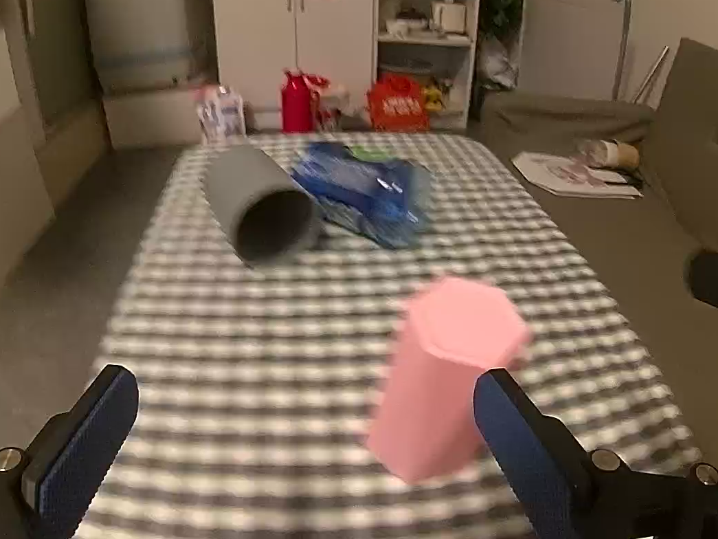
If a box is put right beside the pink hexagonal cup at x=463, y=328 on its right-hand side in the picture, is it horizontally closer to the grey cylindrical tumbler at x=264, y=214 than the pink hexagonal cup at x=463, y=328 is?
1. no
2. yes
1
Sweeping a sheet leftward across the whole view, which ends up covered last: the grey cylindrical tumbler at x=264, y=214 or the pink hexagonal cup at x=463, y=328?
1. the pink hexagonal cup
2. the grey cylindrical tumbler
2
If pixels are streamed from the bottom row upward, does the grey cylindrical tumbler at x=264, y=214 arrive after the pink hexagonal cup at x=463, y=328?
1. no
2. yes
2
